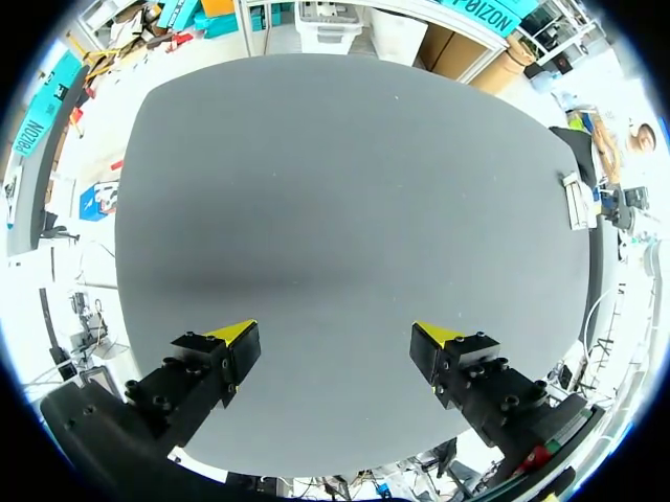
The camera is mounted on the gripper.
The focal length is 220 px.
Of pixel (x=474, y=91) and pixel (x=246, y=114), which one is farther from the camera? Pixel (x=474, y=91), I'd say.
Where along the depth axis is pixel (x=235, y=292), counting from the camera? About 22.5 cm.
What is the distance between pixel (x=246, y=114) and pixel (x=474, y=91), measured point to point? Best guess: 40.8 cm.
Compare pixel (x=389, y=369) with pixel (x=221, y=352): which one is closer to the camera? Pixel (x=221, y=352), it seems.
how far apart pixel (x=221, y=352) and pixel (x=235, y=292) approx 16.8 cm
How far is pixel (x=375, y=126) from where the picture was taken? About 25.0 cm.
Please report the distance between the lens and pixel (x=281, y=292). Somewhere near 23.2 cm.
